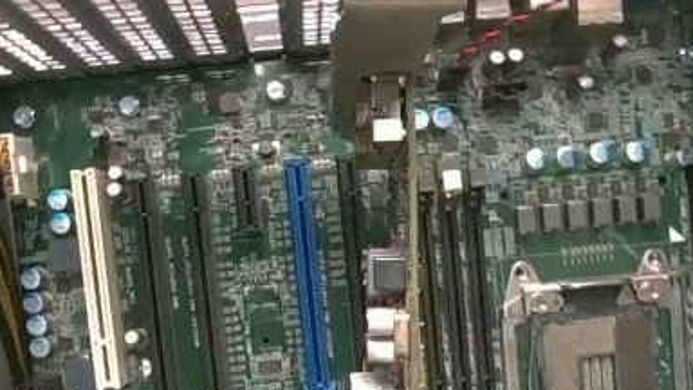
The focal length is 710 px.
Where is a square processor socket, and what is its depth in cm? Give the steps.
Position in the image: (596, 362)
Endpoints: (532, 383), (655, 379)
Size in pixels = sqrt((655 - 532)**2 + (383 - 379)**2) = 123 px
True size ~ 5.2 cm
Depth = focal length * true size / size in pixels = 710 * 5.2 / 123 = 30.0 cm
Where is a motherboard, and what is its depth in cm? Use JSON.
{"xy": [219, 259], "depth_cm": 28.7}
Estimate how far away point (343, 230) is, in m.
0.283
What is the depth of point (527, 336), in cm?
29.3
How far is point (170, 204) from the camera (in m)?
0.285
